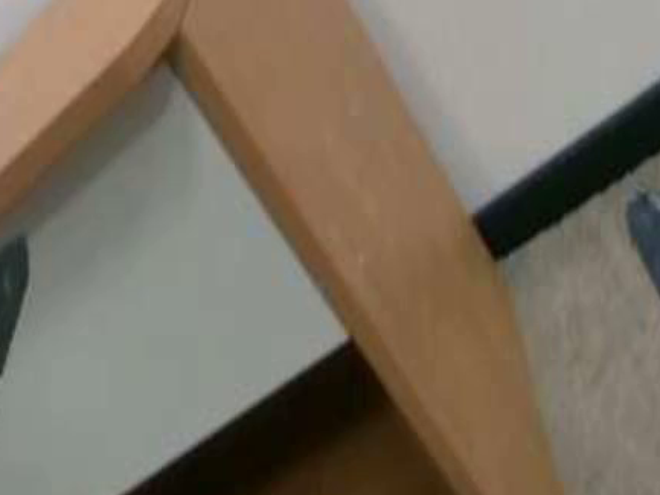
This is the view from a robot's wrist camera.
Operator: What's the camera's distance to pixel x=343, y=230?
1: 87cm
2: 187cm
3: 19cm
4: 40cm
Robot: 4
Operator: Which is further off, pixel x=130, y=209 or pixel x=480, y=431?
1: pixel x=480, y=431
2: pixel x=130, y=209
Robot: 1
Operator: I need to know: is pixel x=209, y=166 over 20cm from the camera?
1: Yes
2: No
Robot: 1
